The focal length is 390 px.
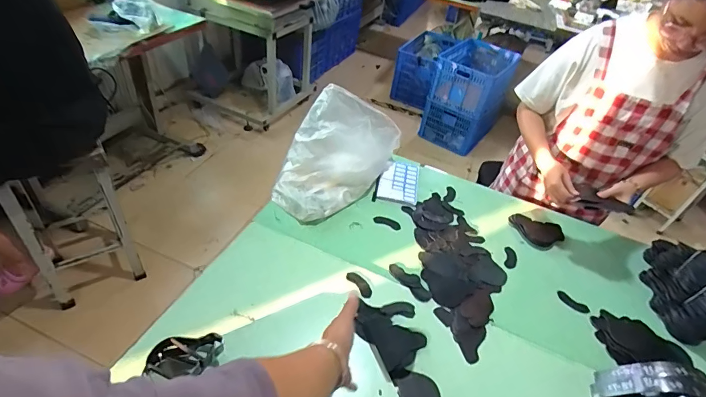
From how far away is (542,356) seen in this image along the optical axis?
855mm

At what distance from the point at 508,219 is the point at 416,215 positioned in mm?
284

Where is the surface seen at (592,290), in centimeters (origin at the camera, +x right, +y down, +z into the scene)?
(62.1, 23.7, 101.0)

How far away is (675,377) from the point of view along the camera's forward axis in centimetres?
73.9

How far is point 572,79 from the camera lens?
1048mm

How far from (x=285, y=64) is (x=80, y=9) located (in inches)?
55.02

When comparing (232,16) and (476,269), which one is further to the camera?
(232,16)

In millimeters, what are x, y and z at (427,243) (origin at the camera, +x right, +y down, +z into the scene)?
(201, 123, 1053)

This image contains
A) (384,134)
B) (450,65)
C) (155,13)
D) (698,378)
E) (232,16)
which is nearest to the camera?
(698,378)

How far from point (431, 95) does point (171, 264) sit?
1934 millimetres

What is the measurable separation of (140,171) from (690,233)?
3.045 m

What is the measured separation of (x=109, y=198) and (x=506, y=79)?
2259mm

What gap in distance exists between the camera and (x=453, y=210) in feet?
3.862

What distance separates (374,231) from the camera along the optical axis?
1068mm

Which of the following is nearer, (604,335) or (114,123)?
(604,335)

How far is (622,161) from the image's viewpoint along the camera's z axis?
41.59 inches

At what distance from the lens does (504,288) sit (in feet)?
3.203

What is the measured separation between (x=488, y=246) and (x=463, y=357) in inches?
13.99

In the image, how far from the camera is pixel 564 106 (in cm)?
108.1

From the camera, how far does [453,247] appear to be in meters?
1.048

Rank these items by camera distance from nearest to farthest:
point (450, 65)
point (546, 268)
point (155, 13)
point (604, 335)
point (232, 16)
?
point (604, 335), point (546, 268), point (155, 13), point (232, 16), point (450, 65)

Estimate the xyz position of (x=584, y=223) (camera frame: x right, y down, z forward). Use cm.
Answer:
(72.9, 7.8, 122.6)

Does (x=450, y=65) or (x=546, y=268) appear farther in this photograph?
(x=450, y=65)
